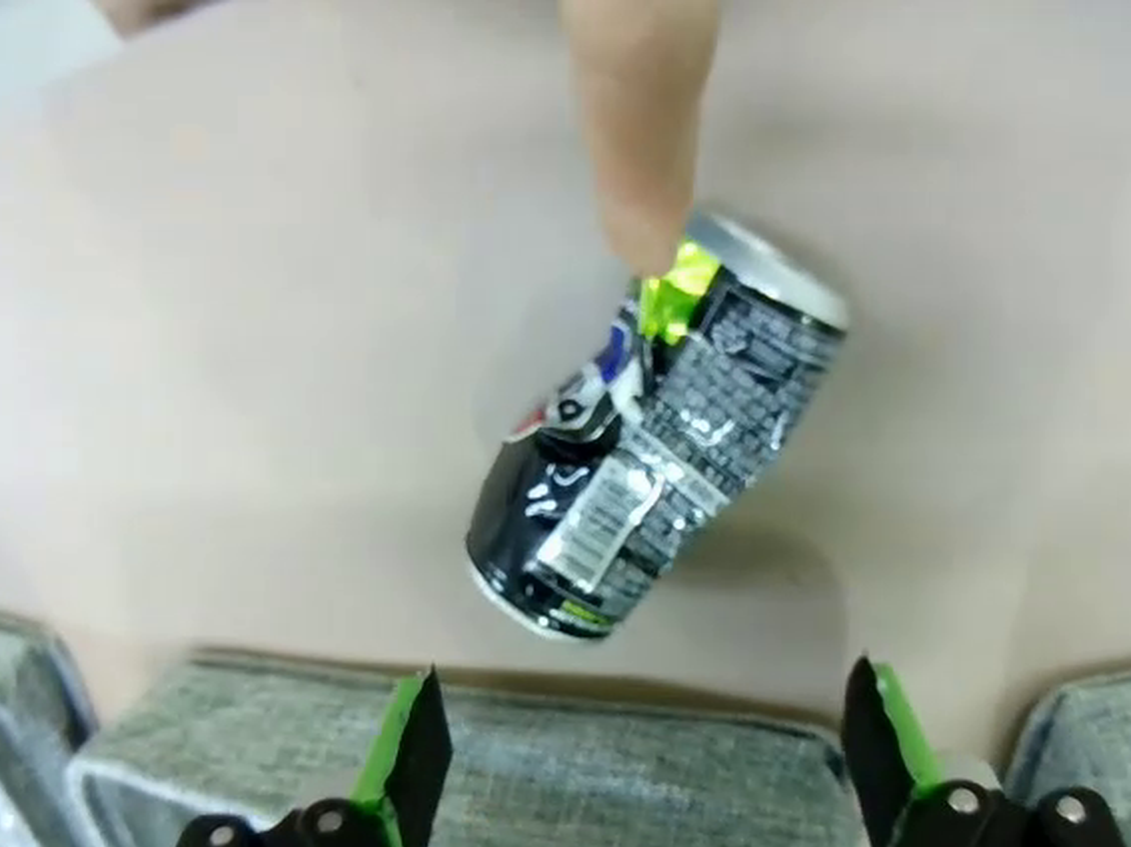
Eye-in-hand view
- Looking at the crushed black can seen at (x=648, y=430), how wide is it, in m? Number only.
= 0.051
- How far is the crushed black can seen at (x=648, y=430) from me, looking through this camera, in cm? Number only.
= 17.4
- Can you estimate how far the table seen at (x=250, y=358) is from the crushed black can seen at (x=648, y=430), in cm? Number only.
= 14.7
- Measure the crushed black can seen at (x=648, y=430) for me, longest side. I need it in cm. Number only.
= 11.0
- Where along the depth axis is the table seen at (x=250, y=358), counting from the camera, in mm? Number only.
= 234
